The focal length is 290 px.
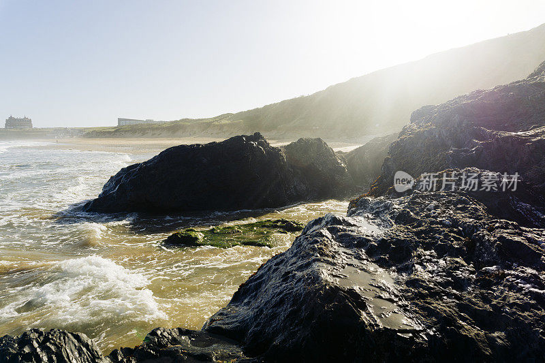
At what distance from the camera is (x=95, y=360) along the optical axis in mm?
2518

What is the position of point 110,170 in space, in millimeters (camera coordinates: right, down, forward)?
(-12291, -825, 22141)

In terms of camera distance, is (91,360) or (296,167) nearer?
(91,360)

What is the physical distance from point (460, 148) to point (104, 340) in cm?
659

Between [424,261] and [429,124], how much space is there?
5.16 meters

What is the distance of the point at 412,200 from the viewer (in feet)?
13.9

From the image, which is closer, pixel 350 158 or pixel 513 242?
pixel 513 242

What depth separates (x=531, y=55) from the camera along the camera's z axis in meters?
41.6

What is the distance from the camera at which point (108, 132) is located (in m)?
78.9

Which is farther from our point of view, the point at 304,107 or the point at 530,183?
the point at 304,107

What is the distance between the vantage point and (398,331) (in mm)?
2303

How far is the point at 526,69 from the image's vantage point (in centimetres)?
3997

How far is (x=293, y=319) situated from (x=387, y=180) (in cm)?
510

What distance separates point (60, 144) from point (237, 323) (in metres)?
69.7

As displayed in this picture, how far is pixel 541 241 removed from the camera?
2764 millimetres

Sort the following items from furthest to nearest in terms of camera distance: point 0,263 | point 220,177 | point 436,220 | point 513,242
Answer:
point 220,177 > point 0,263 > point 436,220 > point 513,242

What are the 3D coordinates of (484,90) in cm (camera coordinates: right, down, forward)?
(515, -220, 712)

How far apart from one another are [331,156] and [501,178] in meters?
11.2

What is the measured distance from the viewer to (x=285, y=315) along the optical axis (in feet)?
8.55

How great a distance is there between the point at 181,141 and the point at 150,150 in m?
11.6

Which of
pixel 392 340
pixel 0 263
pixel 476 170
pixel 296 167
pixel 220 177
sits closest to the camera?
pixel 392 340

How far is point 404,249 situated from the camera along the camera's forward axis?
10.7ft

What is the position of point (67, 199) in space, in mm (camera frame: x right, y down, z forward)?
(-9348, 837, 13320)
